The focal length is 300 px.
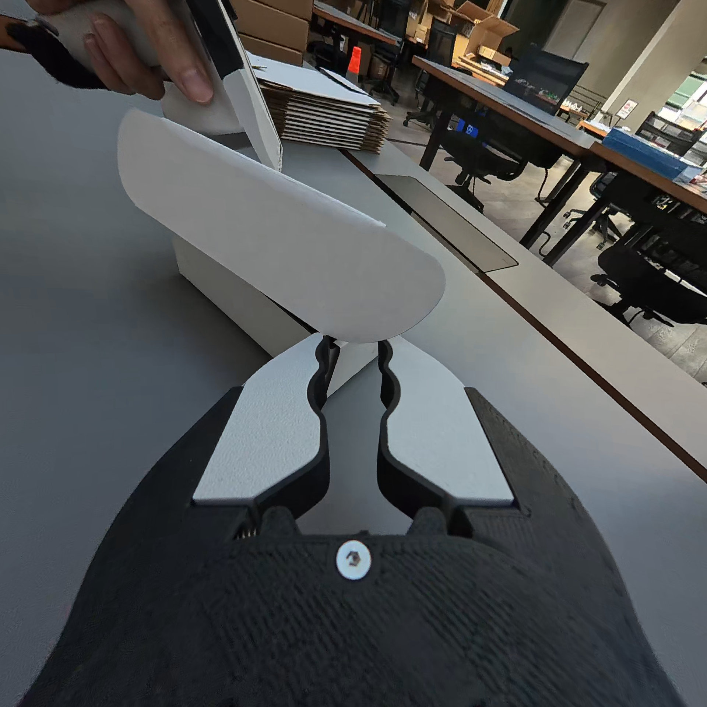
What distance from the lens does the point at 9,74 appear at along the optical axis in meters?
0.339

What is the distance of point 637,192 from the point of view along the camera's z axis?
1.192 metres

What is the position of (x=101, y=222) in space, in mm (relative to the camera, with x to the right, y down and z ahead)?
(-202, -105, 237)

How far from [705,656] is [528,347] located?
0.737 ft

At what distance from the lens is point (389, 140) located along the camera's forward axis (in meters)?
3.391

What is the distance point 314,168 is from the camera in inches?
16.81

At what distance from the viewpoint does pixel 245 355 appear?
0.656 feet

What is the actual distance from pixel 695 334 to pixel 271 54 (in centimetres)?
343.3

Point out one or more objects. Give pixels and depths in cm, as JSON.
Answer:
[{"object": "grey table", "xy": [95, 325], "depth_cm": 18.2}]

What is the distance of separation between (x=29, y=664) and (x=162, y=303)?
17.7cm

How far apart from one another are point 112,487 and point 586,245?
3940 mm

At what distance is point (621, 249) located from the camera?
1515 mm

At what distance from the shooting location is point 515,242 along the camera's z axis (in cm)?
48.1

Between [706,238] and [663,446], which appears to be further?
[706,238]

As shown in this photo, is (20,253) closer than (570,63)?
Yes

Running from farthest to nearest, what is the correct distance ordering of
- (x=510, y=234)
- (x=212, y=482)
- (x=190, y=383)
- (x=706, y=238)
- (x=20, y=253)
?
(x=510, y=234), (x=706, y=238), (x=20, y=253), (x=190, y=383), (x=212, y=482)

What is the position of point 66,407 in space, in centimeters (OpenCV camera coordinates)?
(-14.5, 2.7, 15.0)

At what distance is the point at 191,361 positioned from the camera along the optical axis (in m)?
0.186
